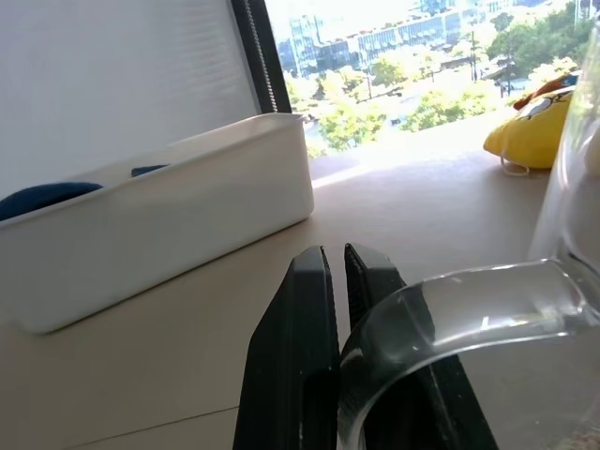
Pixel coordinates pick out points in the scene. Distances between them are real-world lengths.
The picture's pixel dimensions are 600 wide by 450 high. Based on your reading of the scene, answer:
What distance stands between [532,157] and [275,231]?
0.700 feet

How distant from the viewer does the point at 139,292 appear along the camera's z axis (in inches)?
10.55

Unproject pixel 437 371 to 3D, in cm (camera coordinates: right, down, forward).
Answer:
(2.2, 2.4, 6.1)

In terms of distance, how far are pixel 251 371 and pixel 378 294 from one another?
0.090 ft

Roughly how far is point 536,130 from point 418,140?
186mm

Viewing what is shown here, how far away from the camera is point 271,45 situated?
613 mm

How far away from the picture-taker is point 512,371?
4.84 inches

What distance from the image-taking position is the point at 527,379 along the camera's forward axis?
0.395 feet

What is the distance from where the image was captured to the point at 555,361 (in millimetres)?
122

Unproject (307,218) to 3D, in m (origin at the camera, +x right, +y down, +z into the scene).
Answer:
(0.005, -0.007, 0.330)

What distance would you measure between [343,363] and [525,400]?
0.083 meters

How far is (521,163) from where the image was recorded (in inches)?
12.12

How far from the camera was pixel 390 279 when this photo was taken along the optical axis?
7.7 centimetres

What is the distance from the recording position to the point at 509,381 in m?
0.121

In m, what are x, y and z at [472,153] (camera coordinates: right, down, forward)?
(0.174, -0.076, 0.384)

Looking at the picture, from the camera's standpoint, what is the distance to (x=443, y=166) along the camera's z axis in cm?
36.9
